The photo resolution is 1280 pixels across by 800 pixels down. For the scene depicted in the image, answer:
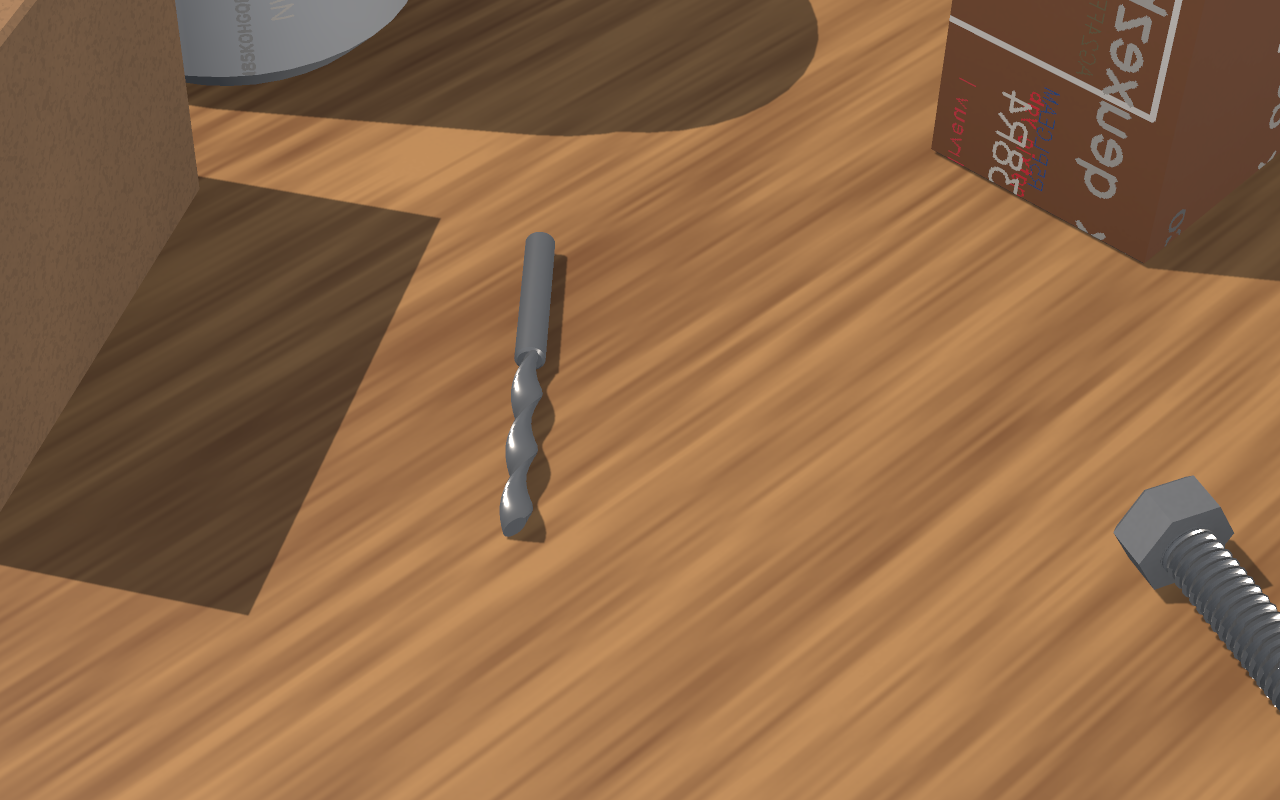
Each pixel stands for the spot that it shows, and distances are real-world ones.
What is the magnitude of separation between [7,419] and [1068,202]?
15.8 cm

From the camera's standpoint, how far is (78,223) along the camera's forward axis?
1.006ft

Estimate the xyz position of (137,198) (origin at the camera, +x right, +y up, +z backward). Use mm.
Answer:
(-71, 28, -325)

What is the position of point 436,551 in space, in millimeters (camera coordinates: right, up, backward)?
(-26, -20, -297)

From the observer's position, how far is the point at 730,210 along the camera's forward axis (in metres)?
0.350

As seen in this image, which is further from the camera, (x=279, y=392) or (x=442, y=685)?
(x=279, y=392)

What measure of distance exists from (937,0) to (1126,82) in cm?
7.2

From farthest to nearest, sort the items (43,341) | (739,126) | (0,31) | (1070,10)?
(739,126), (1070,10), (43,341), (0,31)

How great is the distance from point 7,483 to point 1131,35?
16.5 centimetres

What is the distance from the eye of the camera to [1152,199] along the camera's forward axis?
0.335 meters

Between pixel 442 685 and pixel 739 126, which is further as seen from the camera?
pixel 739 126

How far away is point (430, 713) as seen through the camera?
27.8cm

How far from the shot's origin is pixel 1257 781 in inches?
10.77

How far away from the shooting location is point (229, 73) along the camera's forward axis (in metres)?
0.361

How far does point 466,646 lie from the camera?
0.937 ft

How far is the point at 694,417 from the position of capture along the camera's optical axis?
317mm

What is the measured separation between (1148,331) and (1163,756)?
0.078m

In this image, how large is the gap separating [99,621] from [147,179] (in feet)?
0.236

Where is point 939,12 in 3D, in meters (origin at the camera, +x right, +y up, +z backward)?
(0.051, 0.066, -0.391)

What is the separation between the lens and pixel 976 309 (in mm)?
335

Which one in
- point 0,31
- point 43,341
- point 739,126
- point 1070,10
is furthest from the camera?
point 739,126

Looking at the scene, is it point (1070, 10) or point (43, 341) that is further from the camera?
point (1070, 10)

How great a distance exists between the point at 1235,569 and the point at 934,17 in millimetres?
137
